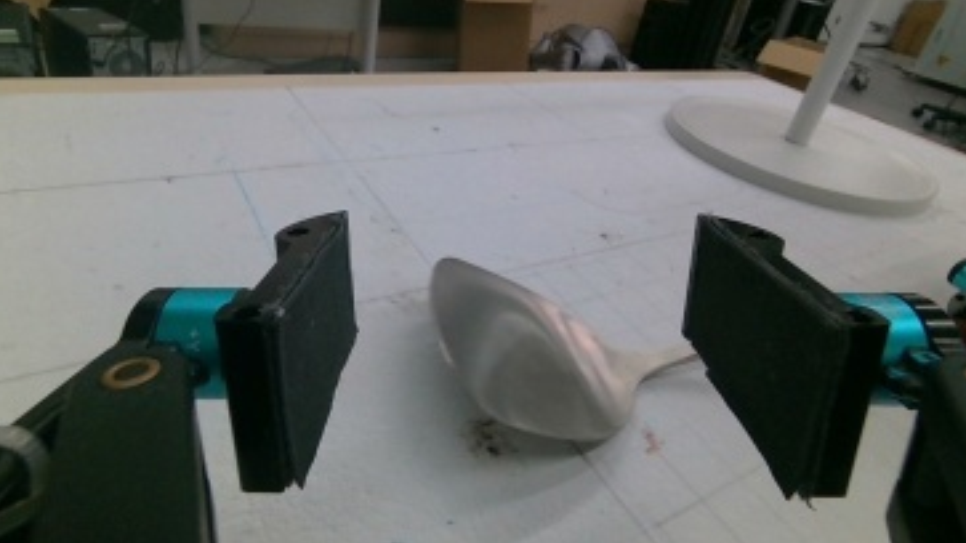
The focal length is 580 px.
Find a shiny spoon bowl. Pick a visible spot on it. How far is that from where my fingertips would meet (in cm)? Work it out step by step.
Where the fingertips would meet: at (518, 258), depth ≈ 11.2 cm
Shiny spoon bowl: at (549, 379), depth ≈ 18.6 cm
Forward = object depth - fingertip depth = 18.6 - 11.2 = 7.4 cm
Right of the fingertips ≈ 1.7 cm
Down from the fingertips ≈ 4.3 cm
Distance = √(forward² + right² + down²) = √(7.4² + 1.7² + 4.3²) = 8.7 cm
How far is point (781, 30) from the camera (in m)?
3.387
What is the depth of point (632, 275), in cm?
28.5
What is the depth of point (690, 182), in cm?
40.2
